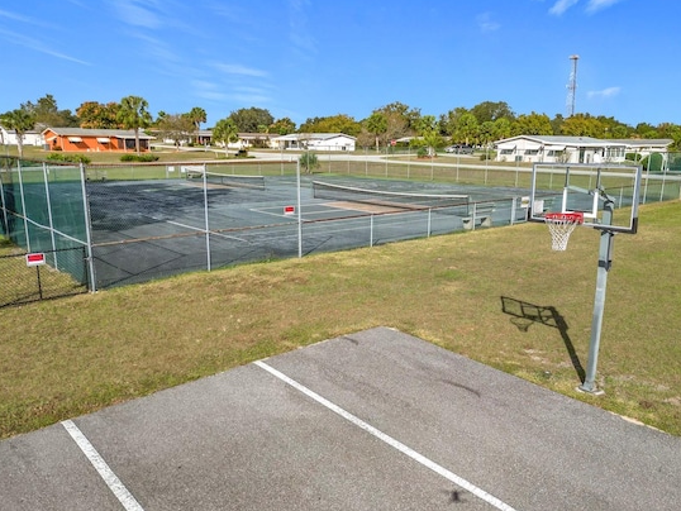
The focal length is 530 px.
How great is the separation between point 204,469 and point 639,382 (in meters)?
6.31

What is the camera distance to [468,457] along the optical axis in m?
5.88

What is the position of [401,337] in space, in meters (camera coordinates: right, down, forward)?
(1.15, 1.52, 9.79)

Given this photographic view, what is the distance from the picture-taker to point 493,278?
14152 millimetres

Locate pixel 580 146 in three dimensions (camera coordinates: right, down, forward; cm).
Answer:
(2465, -1123, 5384)

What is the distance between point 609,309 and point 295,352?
7.03 meters

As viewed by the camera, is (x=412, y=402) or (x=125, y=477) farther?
(x=412, y=402)

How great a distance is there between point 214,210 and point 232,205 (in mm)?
2479

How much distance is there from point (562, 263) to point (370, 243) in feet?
21.9

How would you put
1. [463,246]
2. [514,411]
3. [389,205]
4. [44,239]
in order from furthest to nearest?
[389,205]
[463,246]
[44,239]
[514,411]

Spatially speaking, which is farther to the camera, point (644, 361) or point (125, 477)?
point (644, 361)

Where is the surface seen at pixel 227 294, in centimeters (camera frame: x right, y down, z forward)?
(-268, 92, 1266)

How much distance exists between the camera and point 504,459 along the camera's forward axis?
5827mm

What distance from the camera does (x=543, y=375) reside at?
26.5ft

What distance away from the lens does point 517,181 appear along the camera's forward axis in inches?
1729

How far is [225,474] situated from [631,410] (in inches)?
208

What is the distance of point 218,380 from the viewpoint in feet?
26.2

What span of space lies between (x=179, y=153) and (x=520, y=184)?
172 ft

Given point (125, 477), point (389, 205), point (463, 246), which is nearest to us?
point (125, 477)

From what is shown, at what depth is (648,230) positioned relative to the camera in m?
21.9

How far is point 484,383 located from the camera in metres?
7.76

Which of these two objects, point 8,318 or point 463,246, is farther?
point 463,246

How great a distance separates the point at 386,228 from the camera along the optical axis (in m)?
23.5
